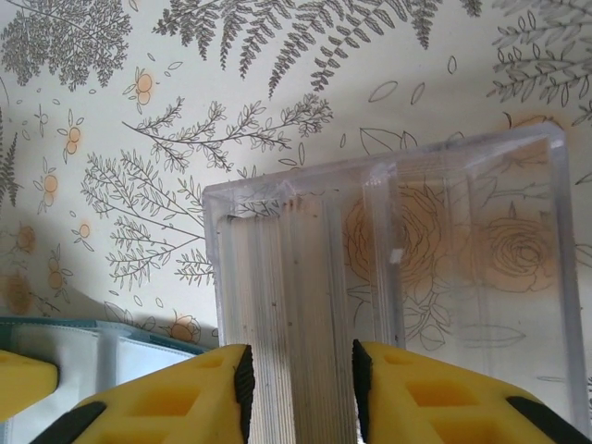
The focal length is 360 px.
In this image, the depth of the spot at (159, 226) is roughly 19.2 centimetres.
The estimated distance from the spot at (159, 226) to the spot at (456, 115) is 15.1 centimetres.
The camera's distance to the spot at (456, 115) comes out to 13.3 centimetres.
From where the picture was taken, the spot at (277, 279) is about 11.0 centimetres away.
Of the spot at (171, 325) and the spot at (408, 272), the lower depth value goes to the spot at (408, 272).
